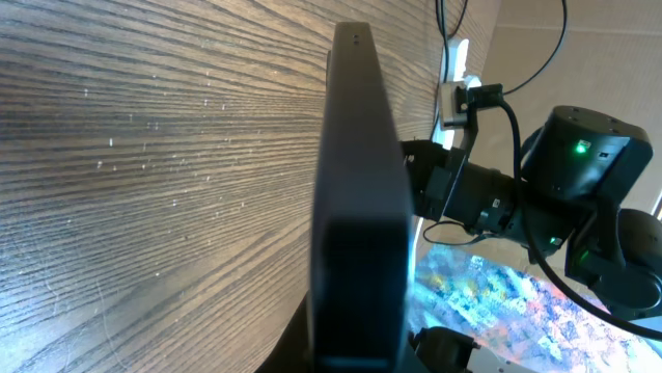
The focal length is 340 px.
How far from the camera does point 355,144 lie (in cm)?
6.2

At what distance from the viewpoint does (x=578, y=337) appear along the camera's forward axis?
0.86 m

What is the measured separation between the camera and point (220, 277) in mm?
237

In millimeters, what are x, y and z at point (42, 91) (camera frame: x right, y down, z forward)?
(-108, -35, 125)

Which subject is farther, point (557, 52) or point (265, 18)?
point (557, 52)

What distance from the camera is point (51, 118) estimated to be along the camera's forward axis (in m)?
0.13

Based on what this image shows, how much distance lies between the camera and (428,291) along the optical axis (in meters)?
1.06

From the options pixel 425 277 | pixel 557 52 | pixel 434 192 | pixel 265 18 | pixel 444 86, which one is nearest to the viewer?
pixel 265 18

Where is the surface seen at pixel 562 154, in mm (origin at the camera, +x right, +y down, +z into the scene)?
(175, -24, 252)

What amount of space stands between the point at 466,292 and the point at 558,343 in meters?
0.25

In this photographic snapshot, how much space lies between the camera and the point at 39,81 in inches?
4.86

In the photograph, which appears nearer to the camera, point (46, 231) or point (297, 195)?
point (46, 231)

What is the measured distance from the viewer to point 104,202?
0.15 m

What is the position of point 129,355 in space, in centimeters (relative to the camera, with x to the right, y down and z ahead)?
(-11.5, 9.6, 18.9)

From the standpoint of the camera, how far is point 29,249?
135 millimetres

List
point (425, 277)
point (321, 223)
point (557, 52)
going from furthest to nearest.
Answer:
point (425, 277) → point (557, 52) → point (321, 223)

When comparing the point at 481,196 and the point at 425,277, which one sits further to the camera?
the point at 425,277

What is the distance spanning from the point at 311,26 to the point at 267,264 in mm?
189

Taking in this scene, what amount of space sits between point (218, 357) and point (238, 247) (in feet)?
0.30

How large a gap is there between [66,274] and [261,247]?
13.4 centimetres

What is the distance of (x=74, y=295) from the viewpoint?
15.5 centimetres

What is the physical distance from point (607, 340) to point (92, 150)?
112.0 cm

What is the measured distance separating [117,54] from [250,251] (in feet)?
0.52
